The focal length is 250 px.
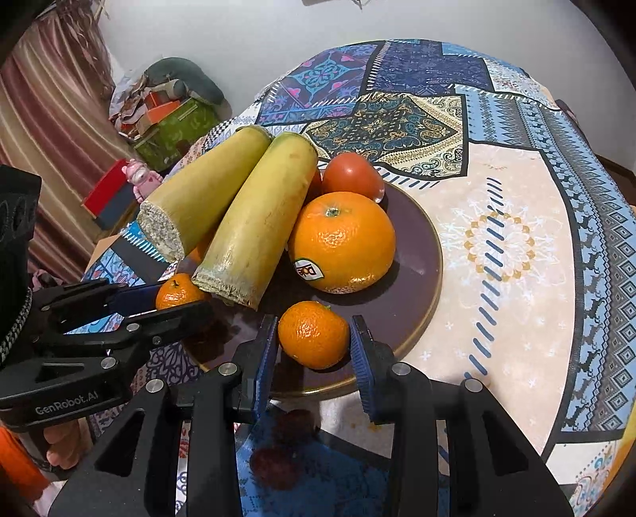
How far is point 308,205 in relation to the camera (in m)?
0.143

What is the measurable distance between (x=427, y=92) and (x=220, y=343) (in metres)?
0.394

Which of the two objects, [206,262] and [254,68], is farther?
[254,68]

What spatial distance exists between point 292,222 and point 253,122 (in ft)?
1.273

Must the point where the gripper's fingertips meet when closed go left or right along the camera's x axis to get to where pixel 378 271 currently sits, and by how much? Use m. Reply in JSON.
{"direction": "right", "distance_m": 0.035}

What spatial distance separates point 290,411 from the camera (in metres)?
0.119

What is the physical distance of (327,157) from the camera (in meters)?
0.254

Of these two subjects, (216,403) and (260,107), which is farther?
(260,107)

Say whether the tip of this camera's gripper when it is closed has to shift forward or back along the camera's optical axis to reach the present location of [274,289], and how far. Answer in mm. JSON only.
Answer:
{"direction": "forward", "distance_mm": 35}

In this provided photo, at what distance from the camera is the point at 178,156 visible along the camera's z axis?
1.221m

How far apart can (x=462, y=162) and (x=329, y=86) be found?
293 mm

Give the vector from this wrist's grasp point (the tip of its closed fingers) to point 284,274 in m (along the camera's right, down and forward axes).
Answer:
(-0.019, -0.029, 0.040)

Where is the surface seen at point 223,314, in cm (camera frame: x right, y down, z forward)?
(-6.0, 3.4, 15.9)

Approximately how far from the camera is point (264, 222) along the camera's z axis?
11.6cm

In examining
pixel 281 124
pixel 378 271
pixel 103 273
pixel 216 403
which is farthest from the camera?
pixel 281 124

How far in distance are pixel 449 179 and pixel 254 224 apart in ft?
0.579

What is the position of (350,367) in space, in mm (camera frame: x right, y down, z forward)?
(19, 49, 110)

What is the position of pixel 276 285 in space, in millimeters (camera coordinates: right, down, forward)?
(-23, 15, 166)

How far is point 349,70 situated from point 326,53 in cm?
11.5

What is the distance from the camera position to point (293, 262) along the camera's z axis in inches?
5.35

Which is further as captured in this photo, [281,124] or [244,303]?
[281,124]

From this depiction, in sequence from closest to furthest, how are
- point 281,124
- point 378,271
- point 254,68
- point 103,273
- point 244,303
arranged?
point 244,303
point 378,271
point 103,273
point 281,124
point 254,68

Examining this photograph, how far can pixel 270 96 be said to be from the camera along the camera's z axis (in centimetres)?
40.1

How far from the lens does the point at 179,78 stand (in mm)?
1013

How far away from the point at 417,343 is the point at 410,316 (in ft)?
0.059

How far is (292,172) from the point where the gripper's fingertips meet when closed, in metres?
0.088

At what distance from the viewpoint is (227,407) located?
6.3 centimetres
